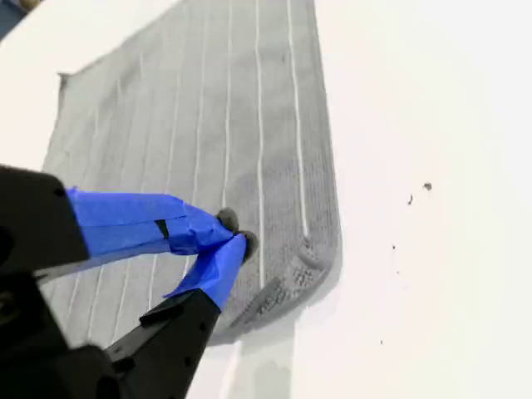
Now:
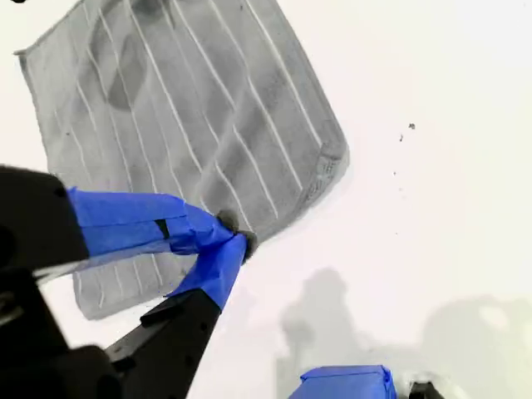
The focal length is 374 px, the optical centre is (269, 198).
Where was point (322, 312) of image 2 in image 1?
out of view
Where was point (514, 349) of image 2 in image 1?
out of view
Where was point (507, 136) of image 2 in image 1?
out of view
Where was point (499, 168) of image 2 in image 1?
out of view
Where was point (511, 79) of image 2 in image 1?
out of view
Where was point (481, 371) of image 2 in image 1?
out of view
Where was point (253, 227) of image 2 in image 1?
hidden
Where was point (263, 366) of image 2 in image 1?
out of view
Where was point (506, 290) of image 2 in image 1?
out of view
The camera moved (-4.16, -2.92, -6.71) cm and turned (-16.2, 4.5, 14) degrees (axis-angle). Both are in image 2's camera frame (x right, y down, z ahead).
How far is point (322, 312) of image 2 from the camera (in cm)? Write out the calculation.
Same point in image 1: out of view, so can't triangulate
Estimated depth ≈ 24.0 cm
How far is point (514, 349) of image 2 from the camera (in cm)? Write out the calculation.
Same point in image 1: out of view, so can't triangulate
Estimated depth ≈ 18.9 cm
